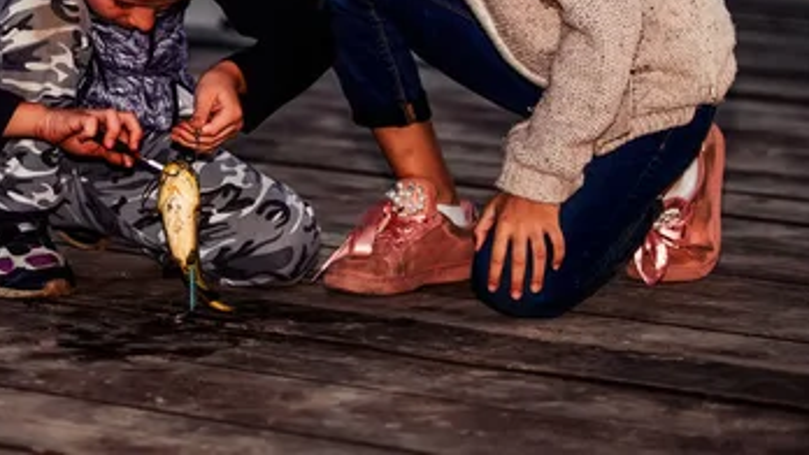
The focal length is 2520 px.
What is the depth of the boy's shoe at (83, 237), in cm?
390.0
